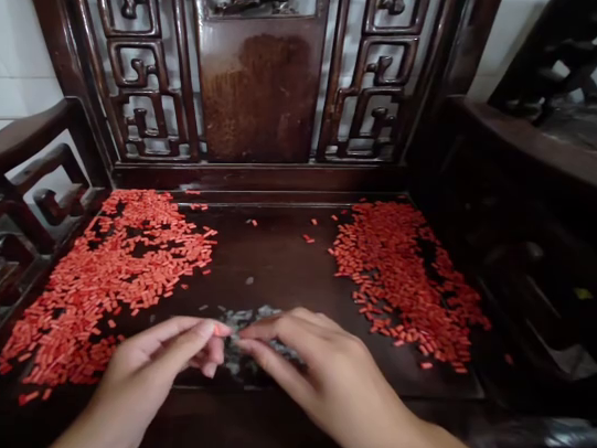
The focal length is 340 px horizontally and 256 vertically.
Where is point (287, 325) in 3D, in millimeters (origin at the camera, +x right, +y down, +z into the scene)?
(-10, 100, 272)

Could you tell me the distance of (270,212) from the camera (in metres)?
0.602

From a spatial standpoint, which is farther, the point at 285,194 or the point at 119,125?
the point at 285,194

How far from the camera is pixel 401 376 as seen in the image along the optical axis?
1.325 feet

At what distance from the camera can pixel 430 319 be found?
45.6 cm

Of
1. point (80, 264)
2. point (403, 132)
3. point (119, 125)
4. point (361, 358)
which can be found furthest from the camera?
point (403, 132)

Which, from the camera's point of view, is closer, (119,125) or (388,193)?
(119,125)

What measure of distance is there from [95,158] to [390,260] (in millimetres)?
525

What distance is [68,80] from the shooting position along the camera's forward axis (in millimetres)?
440

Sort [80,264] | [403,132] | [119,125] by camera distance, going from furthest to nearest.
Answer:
[403,132] → [119,125] → [80,264]

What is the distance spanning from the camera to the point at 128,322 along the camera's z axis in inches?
15.90

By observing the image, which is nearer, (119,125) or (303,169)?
(119,125)

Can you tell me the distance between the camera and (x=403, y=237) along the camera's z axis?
568 millimetres

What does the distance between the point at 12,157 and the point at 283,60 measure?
0.382m

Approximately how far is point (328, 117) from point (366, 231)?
9.66 inches

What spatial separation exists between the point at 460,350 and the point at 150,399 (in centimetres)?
33.1

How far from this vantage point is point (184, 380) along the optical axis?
0.364m

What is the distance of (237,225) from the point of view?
0.566 metres

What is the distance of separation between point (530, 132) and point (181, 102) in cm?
45.8

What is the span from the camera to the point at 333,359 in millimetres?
258

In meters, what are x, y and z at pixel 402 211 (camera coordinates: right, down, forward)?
(0.171, -0.032, 0.623)

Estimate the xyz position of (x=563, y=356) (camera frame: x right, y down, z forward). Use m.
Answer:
(0.258, 0.172, 0.409)

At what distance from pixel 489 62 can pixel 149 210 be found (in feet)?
2.086
